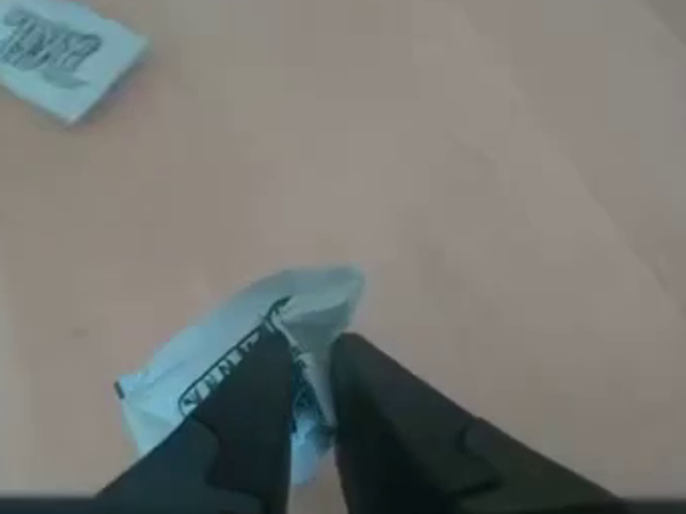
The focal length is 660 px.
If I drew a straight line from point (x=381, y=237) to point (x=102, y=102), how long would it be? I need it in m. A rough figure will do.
about 0.08 metres
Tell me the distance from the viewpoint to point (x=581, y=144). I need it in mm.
about 169 millimetres
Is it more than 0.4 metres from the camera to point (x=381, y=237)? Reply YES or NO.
NO
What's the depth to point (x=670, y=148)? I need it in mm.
about 169 millimetres
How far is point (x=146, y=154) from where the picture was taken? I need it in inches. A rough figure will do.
about 7 inches
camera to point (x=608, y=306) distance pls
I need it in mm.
about 150 millimetres
